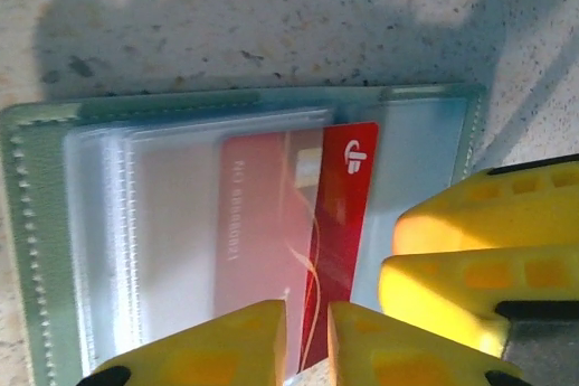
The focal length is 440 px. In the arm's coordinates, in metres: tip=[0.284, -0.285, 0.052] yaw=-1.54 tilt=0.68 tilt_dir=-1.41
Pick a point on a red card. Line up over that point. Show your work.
Red card: at (339, 220)
Where the gripper would land: (232, 256)
Offset right in the picture: about 0.037 m
Offset up in the picture: about -0.001 m
Picture right, in the arm's axes = (cos(yaw), sin(yaw)) = (cos(-1.54), sin(-1.54)) = (0.031, -1.000)
Picture up, in the arm's axes = (-sin(yaw), cos(yaw)) = (1.000, 0.031)
Move = offset right * picture right + offset up * picture up = 0.037 * (0.031, -1.000) + (-0.001) * (1.000, 0.031) = (0.000, -0.037) m
Goal = tip + move = (0.284, -0.285) + (0.000, -0.037) = (0.284, -0.322) m
Distance to move = sqrt(0.000^2 + (-0.037)^2) = 0.037 m
Already lined up (within 0.02 m)? 0.037 >= 0.02, so no
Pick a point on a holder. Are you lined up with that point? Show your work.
Holder: at (24, 220)
Where the gripper would land: (232, 256)
Offset right in the picture: about -0.043 m
Offset up in the picture: about 0.022 m
Picture right, in the arm's axes = (cos(yaw), sin(yaw)) = (cos(-1.54), sin(-1.54)) = (0.031, -1.000)
Picture up, in the arm's axes = (-sin(yaw), cos(yaw)) = (1.000, 0.031)
Move = offset right * picture right + offset up * picture up = -0.043 * (0.031, -1.000) + 0.022 * (1.000, 0.031) = (0.021, 0.044) m
Goal = tip + move = (0.284, -0.285) + (0.021, 0.044) = (0.305, -0.241) m
Distance to move = sqrt(0.021^2 + 0.044^2) = 0.049 m
Lined up (within 0.02 m)? 0.049 >= 0.02, so no
